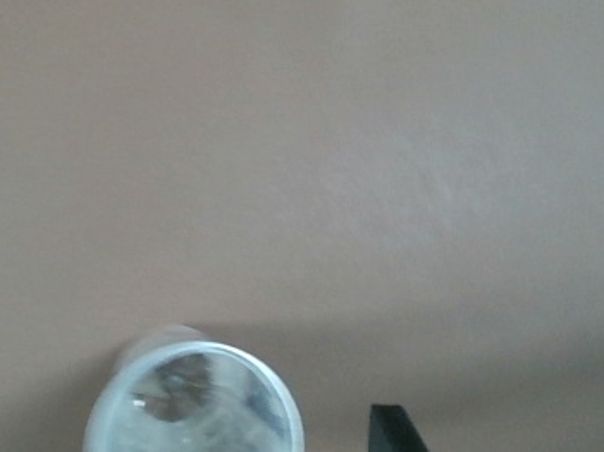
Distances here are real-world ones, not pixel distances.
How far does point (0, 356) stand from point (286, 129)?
0.250m

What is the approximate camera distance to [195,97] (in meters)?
0.471

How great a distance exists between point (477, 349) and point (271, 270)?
15.8 cm

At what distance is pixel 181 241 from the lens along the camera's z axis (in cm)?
45.7

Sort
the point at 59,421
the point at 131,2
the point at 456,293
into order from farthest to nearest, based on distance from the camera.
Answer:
the point at 456,293 → the point at 131,2 → the point at 59,421

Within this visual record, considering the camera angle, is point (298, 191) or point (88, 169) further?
point (298, 191)

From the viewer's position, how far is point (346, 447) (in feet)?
1.530

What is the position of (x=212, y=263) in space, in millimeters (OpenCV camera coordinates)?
(-62, 26, 460)

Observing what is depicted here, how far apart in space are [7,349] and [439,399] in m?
0.296

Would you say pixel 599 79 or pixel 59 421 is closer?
pixel 59 421

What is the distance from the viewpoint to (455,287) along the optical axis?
498 millimetres

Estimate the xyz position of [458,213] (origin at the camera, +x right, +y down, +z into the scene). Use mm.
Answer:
(112, -9, 505)

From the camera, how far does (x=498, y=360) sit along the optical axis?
499 millimetres

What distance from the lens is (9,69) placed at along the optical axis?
443mm

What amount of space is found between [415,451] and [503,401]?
388 mm

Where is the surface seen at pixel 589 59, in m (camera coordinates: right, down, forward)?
(0.223, -0.132, 0.547)

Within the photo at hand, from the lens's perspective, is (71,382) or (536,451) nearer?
(71,382)

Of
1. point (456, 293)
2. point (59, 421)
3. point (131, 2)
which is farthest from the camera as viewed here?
point (456, 293)

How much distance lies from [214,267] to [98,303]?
0.269ft

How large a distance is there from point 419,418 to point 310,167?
0.622ft

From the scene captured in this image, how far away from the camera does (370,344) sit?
1.571ft

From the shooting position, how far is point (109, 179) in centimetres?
45.0

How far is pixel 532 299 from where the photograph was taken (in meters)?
0.510
